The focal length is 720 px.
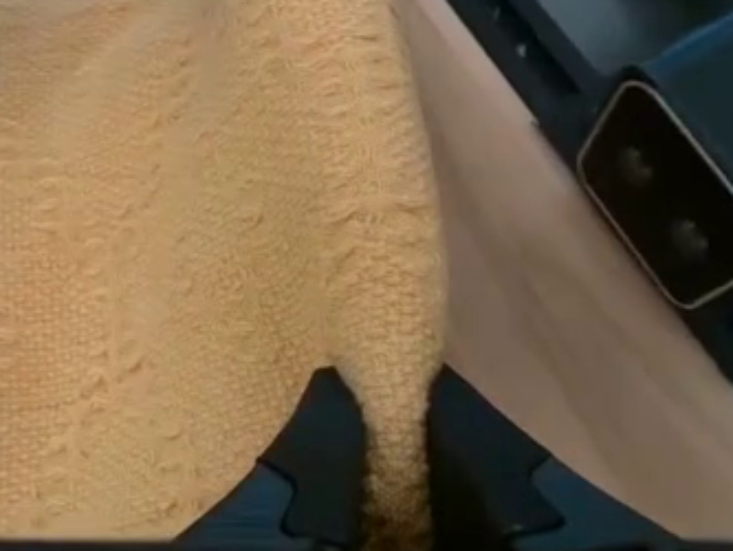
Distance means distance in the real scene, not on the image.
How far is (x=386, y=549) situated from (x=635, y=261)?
0.120 m

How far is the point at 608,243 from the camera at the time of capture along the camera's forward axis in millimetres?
185

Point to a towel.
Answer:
(157, 212)

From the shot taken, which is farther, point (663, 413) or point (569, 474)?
point (663, 413)

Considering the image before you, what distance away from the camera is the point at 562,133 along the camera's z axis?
7.62 inches

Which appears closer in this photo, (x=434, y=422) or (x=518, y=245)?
(x=434, y=422)

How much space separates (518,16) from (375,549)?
0.539 ft

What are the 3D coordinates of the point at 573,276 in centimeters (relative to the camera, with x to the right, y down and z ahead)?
(5.2, 0.0, 18.3)

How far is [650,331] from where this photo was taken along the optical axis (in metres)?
0.178

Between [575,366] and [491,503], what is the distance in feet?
0.386

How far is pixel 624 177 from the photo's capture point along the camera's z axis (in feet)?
0.531

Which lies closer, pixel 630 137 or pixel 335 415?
pixel 335 415

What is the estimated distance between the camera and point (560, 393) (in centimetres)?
17.6

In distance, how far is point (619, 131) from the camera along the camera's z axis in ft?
0.504

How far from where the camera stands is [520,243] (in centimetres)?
18.7

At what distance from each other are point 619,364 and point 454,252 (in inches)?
1.91

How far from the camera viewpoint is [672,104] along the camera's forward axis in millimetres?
137

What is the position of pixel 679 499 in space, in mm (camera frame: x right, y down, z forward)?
(71, 51, 167)
